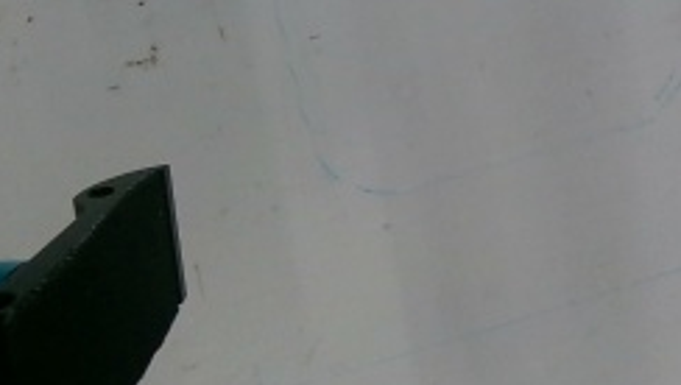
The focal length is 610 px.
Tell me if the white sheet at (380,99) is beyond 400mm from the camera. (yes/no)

no

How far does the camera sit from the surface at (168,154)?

about 262mm

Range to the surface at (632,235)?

about 266mm

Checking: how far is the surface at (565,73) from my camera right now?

about 258mm

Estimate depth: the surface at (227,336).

about 271mm

